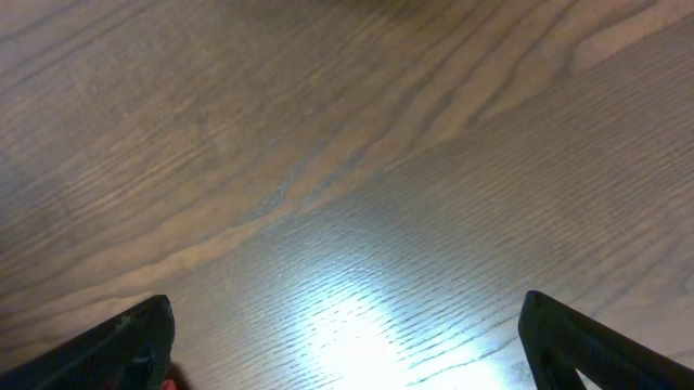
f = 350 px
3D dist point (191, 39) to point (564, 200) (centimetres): 29.8
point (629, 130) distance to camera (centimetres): 24.0
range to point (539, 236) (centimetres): 25.6
